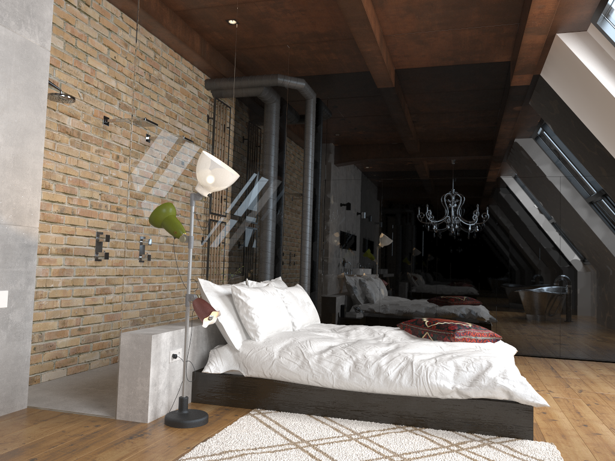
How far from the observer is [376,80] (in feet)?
20.8

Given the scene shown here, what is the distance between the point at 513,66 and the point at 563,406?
3.65 meters

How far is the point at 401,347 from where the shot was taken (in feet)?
11.5

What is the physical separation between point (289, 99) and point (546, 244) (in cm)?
358

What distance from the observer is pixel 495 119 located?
617 centimetres

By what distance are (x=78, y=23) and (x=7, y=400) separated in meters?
2.88

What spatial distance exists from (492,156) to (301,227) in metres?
2.44

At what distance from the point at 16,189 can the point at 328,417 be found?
7.54 feet

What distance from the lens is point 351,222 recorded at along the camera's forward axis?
6.56m

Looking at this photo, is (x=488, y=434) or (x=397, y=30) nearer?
(x=488, y=434)

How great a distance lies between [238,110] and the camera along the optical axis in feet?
15.3

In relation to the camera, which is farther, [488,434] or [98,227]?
[98,227]

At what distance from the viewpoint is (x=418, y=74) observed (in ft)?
21.2

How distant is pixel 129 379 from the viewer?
3.07 m

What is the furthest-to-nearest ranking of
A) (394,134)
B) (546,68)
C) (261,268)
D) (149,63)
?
(394,134) → (546,68) → (261,268) → (149,63)

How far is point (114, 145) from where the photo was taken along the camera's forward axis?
15.4 feet

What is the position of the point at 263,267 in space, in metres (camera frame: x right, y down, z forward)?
(-0.43, 0.37, 5.32)

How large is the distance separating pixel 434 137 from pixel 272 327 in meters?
3.65

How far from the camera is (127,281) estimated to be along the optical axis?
3156mm

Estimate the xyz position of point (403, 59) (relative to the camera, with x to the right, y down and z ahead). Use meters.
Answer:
(1.12, -2.00, 6.22)

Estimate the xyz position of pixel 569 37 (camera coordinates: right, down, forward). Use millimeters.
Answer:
(2454, -1808, 4986)

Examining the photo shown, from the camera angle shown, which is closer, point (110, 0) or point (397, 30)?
point (110, 0)

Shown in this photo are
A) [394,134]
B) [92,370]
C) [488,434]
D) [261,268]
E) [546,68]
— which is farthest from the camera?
[394,134]
